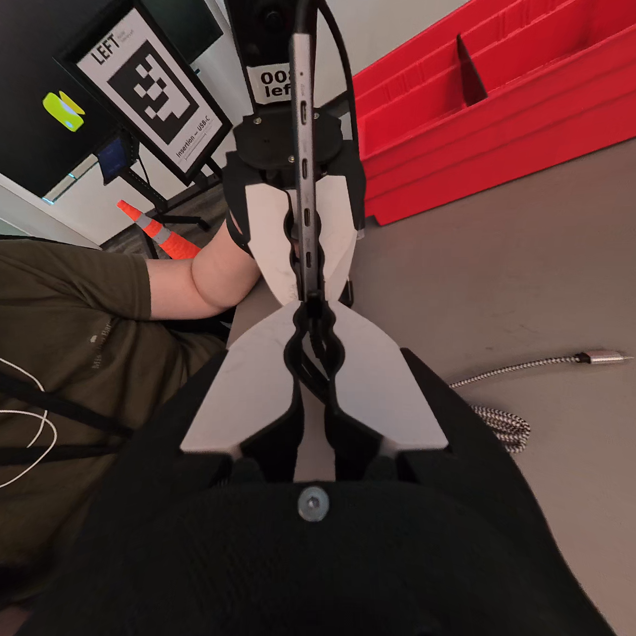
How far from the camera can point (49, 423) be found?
29.4 cm

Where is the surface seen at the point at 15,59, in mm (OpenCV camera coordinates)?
(-1259, -1078, 1111)

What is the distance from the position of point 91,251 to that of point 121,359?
15.8cm

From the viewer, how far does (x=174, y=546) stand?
0.045 meters

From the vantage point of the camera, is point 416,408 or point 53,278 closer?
point 416,408

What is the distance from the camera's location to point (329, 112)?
2410 millimetres

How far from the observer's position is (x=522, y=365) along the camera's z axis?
0.648 feet

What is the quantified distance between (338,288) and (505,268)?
0.191m

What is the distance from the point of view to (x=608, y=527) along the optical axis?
0.502 ft

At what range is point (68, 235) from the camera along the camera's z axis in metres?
3.667

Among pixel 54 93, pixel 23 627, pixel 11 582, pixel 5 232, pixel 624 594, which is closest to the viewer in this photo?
pixel 23 627

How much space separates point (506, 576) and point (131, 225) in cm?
473.2

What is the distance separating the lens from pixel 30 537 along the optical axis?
0.863 feet

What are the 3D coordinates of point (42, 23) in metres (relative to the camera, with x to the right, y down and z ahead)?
(-1.046, -1.120, 1.013)

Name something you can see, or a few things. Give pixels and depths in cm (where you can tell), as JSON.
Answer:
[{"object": "black cable", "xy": [315, 347]}, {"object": "red bin", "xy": [499, 113], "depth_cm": 22.7}, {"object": "hub", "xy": [305, 165], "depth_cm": 11.5}]

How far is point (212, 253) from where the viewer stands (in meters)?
0.380

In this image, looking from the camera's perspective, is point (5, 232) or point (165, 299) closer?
point (165, 299)

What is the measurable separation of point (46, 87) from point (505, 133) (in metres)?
1.880
